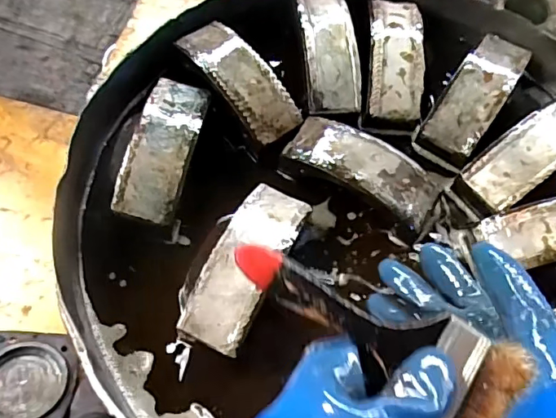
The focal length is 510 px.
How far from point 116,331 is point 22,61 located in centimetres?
88.0

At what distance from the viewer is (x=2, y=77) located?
1.112 meters

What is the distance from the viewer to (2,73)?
3.660 feet

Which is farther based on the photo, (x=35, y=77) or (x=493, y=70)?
(x=35, y=77)

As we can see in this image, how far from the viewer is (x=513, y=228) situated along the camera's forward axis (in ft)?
1.591

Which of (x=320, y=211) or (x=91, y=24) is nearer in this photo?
(x=320, y=211)

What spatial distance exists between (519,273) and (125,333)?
0.350m

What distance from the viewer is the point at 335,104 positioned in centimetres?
55.6

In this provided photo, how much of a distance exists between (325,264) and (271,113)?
168mm

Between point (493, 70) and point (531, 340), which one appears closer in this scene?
point (531, 340)

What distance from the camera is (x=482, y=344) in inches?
12.78

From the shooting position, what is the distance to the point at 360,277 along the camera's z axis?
509 millimetres

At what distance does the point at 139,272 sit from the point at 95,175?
0.118 m

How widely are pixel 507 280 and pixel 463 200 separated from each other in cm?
21.1

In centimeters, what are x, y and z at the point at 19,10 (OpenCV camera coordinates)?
(-60.0, -46.0, 118.1)

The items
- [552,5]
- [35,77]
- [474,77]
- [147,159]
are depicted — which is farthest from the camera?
[35,77]

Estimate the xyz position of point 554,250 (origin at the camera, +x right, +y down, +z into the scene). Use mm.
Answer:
(253, 38, 466)

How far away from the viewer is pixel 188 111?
1.718ft

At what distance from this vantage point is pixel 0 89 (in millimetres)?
1104

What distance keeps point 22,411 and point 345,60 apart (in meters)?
0.681

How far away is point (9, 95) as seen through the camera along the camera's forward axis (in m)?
1.103

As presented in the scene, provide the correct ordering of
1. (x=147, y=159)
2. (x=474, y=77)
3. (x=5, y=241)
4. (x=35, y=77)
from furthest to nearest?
(x=35, y=77)
(x=5, y=241)
(x=474, y=77)
(x=147, y=159)

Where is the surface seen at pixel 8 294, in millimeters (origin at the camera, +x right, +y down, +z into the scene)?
(-477, 151, 902)
